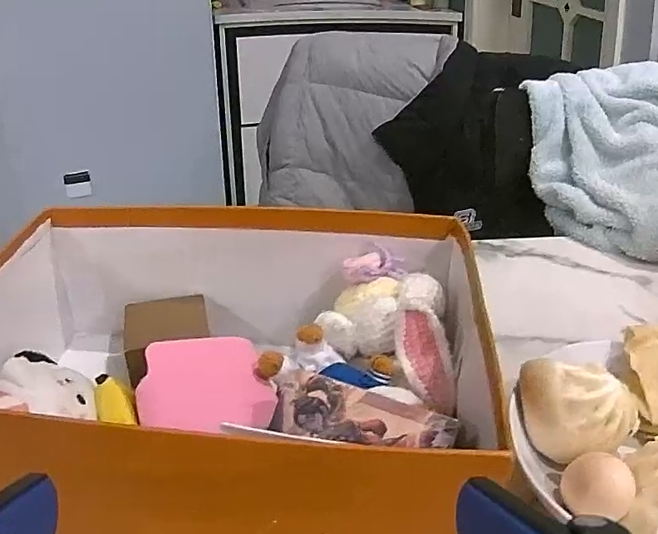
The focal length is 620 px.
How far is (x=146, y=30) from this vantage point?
5.502 feet

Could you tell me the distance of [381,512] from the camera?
243 millimetres

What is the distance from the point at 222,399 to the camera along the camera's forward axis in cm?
33.9

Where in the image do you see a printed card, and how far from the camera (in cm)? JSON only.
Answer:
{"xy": [354, 413], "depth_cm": 29.2}

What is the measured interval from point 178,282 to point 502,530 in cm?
36.9

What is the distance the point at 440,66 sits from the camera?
882 millimetres

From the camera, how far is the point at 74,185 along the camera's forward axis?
185.4 centimetres

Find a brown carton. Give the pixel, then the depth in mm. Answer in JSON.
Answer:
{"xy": [167, 317], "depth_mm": 422}

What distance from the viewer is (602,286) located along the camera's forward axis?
0.56 metres

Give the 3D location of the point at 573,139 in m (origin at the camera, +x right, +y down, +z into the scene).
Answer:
(0.284, -0.151, 0.672)

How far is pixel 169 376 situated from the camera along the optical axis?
13.73 inches

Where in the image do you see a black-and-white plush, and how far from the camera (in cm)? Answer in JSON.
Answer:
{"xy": [46, 388], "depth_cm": 32.1}

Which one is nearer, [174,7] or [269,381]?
[269,381]

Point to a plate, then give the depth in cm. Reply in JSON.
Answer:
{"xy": [537, 479], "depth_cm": 31.8}

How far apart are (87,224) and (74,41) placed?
1.48 m

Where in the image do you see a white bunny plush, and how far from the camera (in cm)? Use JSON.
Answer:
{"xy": [391, 313], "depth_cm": 36.8}

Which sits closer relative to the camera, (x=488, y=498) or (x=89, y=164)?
(x=488, y=498)

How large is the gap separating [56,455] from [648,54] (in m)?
1.24

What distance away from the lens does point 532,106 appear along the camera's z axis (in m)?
0.70

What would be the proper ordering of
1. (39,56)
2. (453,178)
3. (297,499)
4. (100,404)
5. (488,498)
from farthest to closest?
1. (39,56)
2. (453,178)
3. (100,404)
4. (297,499)
5. (488,498)

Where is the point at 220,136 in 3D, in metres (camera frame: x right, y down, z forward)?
(-0.331, -0.411, 1.896)

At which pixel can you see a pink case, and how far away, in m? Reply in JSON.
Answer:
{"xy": [204, 392], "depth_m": 0.343}

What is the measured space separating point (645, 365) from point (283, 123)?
72.1cm
